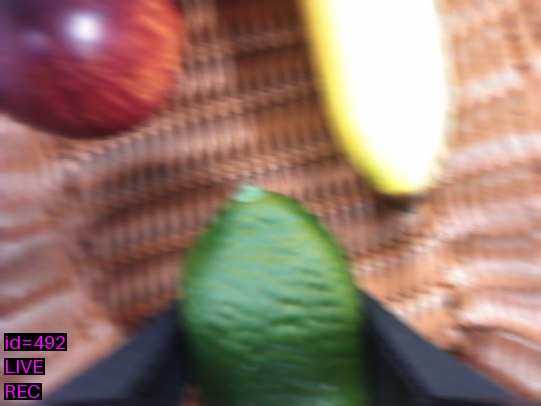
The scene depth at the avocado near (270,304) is 8.1 cm.
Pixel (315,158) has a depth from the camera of 14.6 cm.
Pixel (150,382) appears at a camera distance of 8.0 cm.
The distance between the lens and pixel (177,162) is 14.5 cm.
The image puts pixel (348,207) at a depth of 14.8 cm.
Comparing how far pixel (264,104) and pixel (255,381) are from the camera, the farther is pixel (264,104).
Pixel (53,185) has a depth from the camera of 13.7 cm.
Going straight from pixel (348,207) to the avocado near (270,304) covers 7.5 cm.
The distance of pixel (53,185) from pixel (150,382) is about 9.0 cm.
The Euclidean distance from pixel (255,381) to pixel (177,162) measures 9.0 cm.
